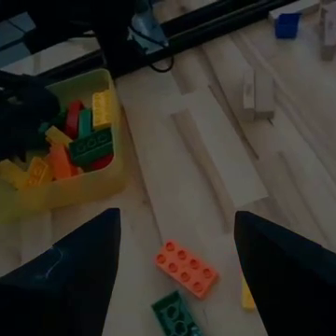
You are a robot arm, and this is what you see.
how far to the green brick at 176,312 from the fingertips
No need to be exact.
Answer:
roughly 9 in
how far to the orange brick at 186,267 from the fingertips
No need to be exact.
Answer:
roughly 9 in
